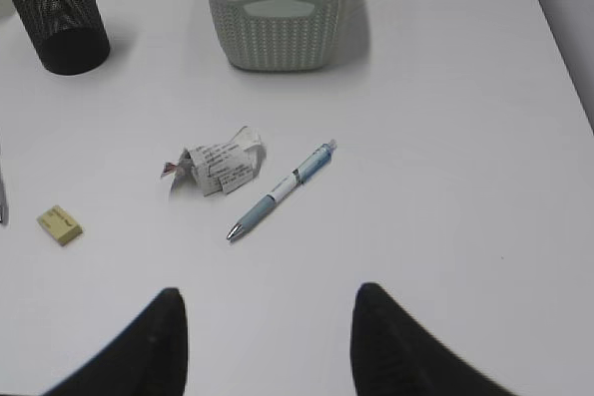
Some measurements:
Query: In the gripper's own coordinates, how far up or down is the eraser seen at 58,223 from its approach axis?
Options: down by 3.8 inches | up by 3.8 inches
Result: down by 3.8 inches
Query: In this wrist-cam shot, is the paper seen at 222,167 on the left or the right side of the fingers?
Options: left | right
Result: left
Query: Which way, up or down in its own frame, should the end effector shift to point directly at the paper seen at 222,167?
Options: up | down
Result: down
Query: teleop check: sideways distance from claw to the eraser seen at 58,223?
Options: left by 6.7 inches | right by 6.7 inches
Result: left by 6.7 inches
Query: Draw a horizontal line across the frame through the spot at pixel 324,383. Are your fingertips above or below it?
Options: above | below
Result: above
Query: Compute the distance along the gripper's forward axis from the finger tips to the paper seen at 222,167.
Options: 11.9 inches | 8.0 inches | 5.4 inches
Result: 11.9 inches
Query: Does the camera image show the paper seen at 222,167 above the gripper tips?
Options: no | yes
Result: yes
